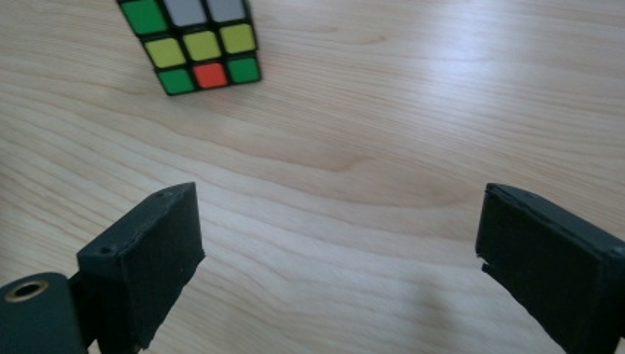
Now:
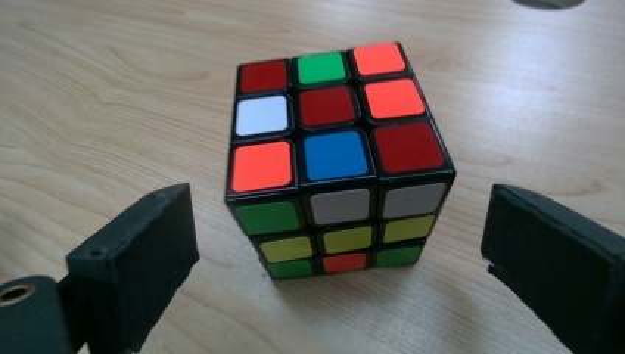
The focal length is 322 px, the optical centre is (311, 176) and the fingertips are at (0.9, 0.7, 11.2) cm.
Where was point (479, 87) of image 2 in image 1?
out of view
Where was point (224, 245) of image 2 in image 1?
[134, 78]
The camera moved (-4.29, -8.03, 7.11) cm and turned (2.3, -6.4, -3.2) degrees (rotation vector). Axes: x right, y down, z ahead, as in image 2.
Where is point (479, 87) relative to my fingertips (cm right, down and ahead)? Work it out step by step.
Same point in image 1: out of view, so can't triangulate
Estimated depth ~ 17.0 cm
Right of the camera = (x - centre x) * depth / focal length = (479 - 311) * 17.0 / 322 = 8.9 cm
Down from the camera = (y - centre y) * depth / focal length = (87 - 176) * 17.0 / 322 = -4.7 cm
From the fingertips = (right, down, depth) - fingertips = (8.9, -4.7, 17.0) - (0.9, 0.7, 11.2) = (8.0, -5.4, 5.8) cm
If I closed now, would that point be between the fingertips? no
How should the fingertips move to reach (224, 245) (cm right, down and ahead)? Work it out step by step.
Same point in image 1: (134, 78)
Lens distortion: small
Without the rotation = (134, 78) rotated by (-2.3, 6.4, 3.2) degrees = (185, 88)
Disparity in y = 88 - 245 = -157 px
Pixels from centre = 88 - 176 = -88 px
Depth = (focal length * move down - pixels from centre * move ahead) / disparity = (322 * (-8.03) - (-88) * 7.11) / (-157) = (-2585.66 - (-625.68)) / (-157) = -1959.98 / (-157) = 12.5 cm
Right of the camera = (x - centre x) * depth / focal length = (224 - 311) * 12.5 / 322 = -3.4 cm
Down from the camera = (y - centre y) * depth / focal length = (245 - 176) * 12.5 / 322 = 2.7 cm
From the fingertips = (right, down, depth) - fingertips = (-3.4, 2.7, 12.5) - (0.9, 0.7, 11.2) = (-4.3, 2.0, 1.3) cm
If I closed now, would that point be between the fingertips? no
